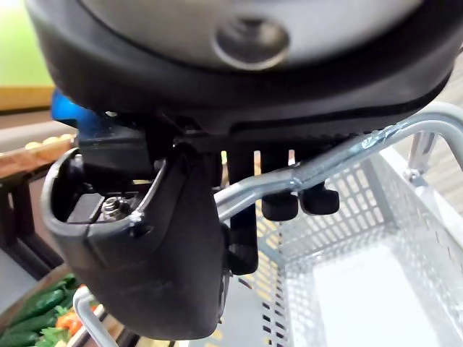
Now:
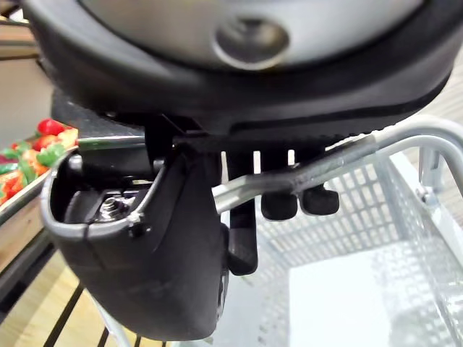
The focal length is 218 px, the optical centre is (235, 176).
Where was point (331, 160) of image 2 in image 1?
moved
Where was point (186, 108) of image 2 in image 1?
on the gripper
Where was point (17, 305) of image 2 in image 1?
out of view
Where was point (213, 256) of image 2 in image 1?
on the gripper
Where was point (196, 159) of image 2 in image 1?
on the gripper
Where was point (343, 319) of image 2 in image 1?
out of view
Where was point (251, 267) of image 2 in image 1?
on the gripper
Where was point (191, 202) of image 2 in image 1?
on the gripper
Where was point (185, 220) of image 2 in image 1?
on the gripper
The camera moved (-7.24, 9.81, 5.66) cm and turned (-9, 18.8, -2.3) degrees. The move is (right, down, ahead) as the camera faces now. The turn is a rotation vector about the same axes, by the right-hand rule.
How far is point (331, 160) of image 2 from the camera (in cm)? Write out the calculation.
Match in image 1: it moved, so can't triangulate
Depth: about 10.3 cm
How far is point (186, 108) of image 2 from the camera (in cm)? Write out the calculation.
Match in image 1: it moves with the camera, so can't triangulate
Depth: about 5.0 cm
